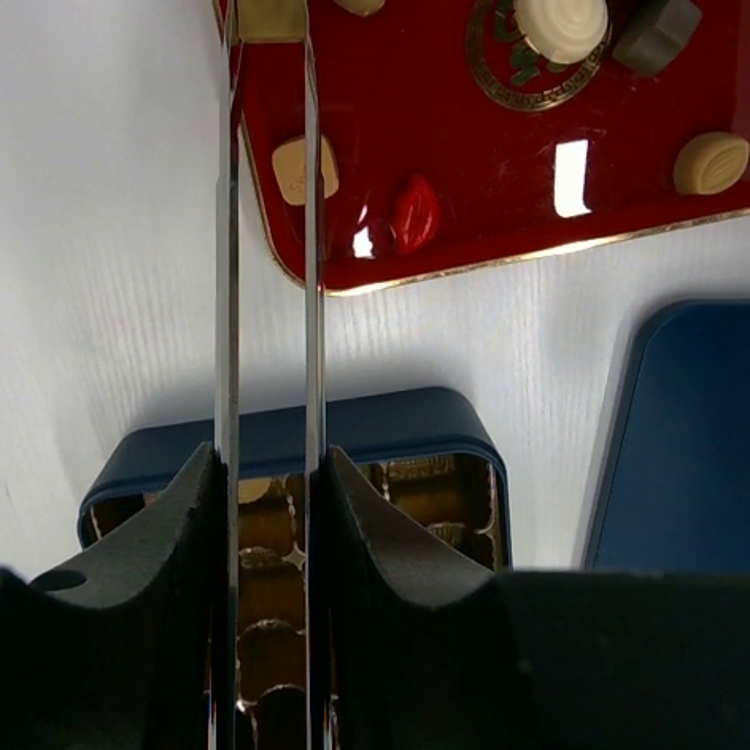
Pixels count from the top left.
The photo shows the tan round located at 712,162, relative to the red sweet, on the right.
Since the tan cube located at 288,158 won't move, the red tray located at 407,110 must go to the left in the image to meet it.
